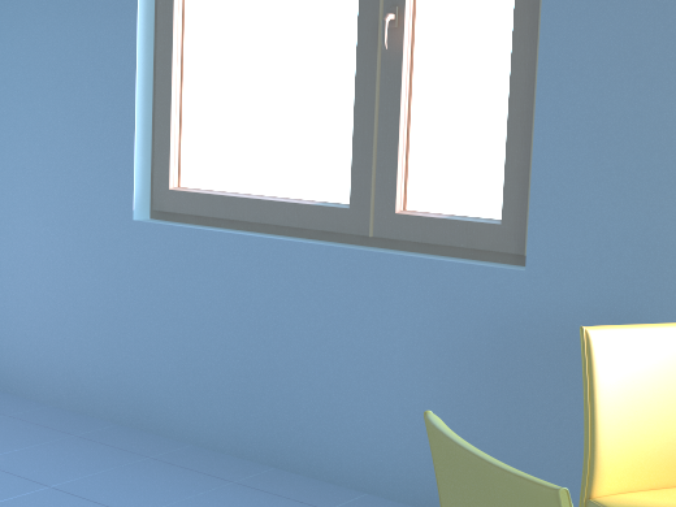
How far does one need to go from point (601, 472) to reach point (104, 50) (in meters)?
2.38

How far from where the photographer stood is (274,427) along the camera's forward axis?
357 centimetres

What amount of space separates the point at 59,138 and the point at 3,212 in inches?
16.5

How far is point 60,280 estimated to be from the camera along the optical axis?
4.13 metres

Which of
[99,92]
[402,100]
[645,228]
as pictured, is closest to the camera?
[645,228]

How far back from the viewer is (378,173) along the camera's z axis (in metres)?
3.33

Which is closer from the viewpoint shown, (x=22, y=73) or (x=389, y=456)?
(x=389, y=456)

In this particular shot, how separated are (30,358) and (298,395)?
1.26 m

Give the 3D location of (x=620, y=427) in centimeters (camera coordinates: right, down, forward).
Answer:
(57, 35, 229)

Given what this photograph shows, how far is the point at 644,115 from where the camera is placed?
2.78 m

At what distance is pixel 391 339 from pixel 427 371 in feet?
0.47

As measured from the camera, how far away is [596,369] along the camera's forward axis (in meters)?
2.27

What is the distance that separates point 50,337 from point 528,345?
193 cm

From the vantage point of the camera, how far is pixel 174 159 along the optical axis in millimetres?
3841

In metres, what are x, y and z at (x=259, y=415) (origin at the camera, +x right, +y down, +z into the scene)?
(-0.24, 0.50, 3.60)

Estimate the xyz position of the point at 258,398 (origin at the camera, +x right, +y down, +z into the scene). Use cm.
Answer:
(-25, 45, 360)

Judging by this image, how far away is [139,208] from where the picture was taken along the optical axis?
12.8 feet

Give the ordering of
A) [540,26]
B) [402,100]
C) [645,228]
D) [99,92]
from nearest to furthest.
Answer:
[645,228]
[540,26]
[402,100]
[99,92]

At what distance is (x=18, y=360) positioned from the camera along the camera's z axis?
4.30m

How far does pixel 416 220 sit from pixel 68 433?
145cm

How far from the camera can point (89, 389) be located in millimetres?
4080

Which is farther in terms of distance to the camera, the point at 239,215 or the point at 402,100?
the point at 239,215

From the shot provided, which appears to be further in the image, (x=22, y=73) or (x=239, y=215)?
(x=22, y=73)
